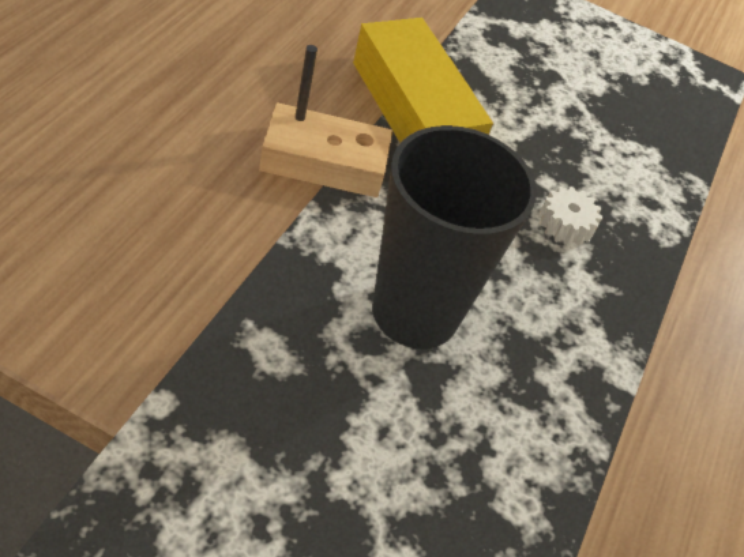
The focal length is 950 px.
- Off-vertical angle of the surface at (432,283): 6 degrees
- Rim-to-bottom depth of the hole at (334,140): 0.4 centimetres
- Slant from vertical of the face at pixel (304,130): 90 degrees
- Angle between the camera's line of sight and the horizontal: 50 degrees
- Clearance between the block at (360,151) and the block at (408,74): 1.3 centimetres
